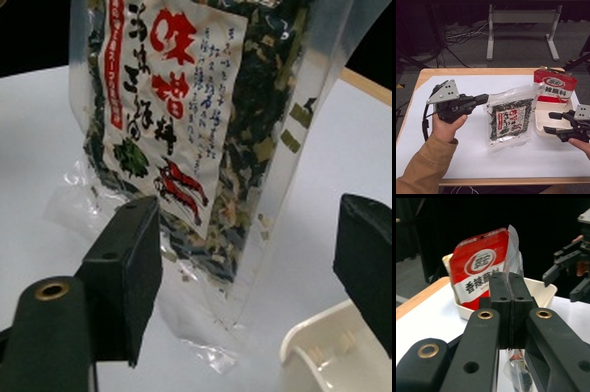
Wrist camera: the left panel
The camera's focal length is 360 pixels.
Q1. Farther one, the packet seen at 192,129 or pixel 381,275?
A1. Farther: the packet seen at 192,129

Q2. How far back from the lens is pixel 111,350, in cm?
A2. The depth is 7.3cm.

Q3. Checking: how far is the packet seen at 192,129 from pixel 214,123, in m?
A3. Roughly 0.018m.

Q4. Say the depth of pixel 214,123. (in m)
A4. Depth: 0.189m.

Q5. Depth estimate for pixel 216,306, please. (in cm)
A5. Approximately 24.6cm.

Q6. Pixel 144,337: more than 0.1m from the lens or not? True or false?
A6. true

